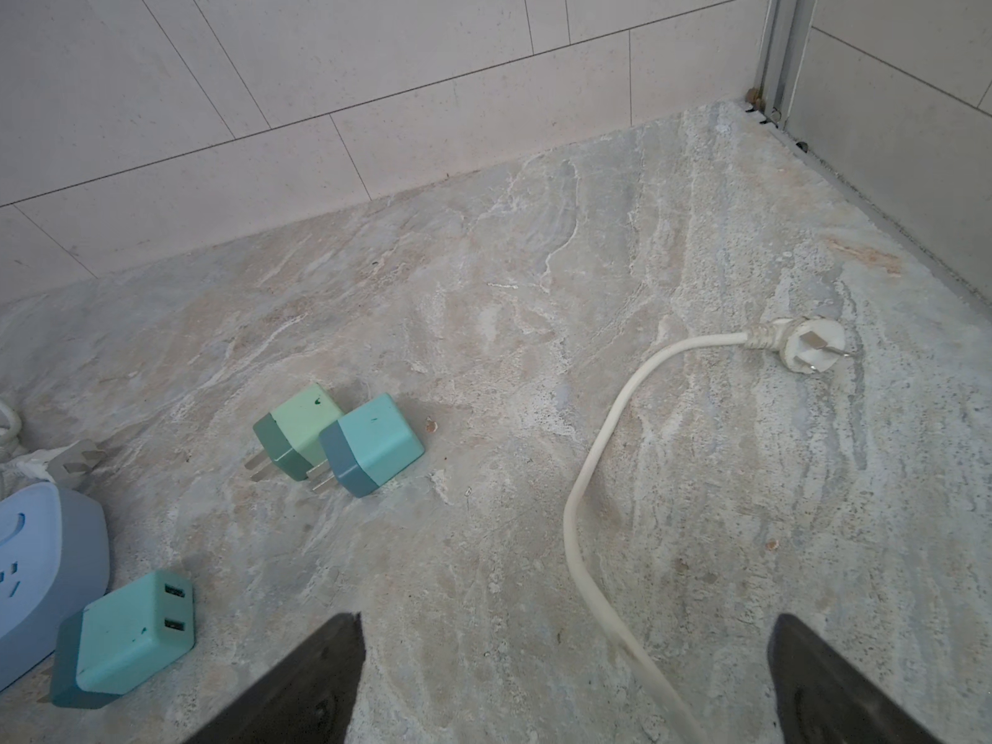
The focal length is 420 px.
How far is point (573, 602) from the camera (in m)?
0.198
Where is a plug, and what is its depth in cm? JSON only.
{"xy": [371, 445], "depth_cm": 23.6}
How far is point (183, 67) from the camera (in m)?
0.377
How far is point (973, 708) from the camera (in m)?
0.156
